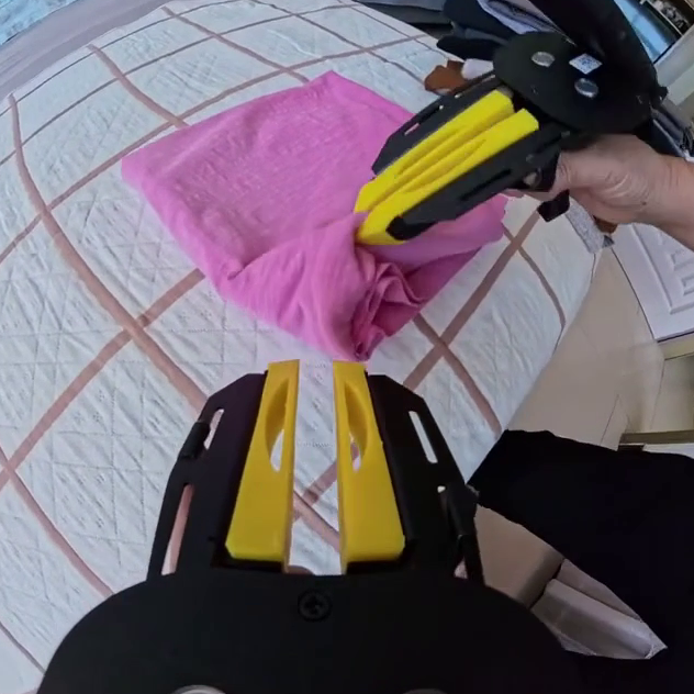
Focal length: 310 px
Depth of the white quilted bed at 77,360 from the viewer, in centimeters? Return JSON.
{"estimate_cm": 27.1}
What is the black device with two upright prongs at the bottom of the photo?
A gripper
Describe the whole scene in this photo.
A piece of cloth lies partly folded on a quilted, checked bed cover while a hand-held gripper presses on or grasps it. A second gripper is in the foreground, and a dark pile of what looks like fabric sits near the top right.
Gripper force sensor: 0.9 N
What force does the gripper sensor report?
The gripper force sensor reports 0.9 N.
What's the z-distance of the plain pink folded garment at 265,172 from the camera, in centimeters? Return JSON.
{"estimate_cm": 34.1}
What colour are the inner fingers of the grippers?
The inner fingers are yellow.
